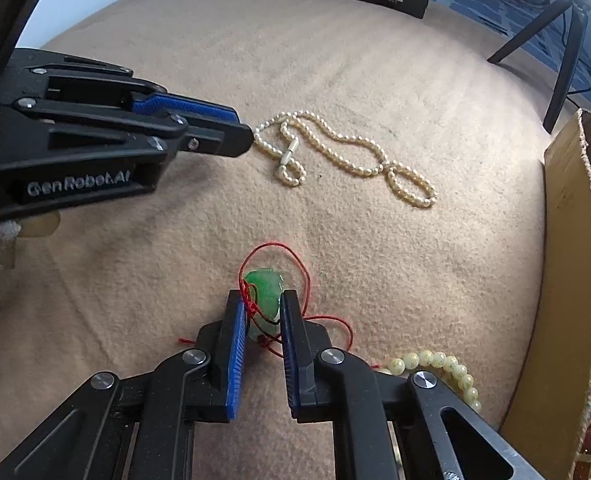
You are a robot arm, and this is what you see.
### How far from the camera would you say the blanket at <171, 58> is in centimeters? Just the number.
22.2

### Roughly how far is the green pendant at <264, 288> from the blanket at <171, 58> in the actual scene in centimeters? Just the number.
23.1

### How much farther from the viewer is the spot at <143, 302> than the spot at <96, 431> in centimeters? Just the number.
8.4

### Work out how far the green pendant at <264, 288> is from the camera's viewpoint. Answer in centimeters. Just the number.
13.0

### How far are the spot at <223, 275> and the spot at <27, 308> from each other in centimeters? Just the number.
12.6

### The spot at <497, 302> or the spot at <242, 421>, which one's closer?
spot at <242, 421>

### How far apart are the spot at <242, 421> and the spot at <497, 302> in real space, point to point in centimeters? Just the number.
14.1

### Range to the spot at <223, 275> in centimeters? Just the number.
13.8

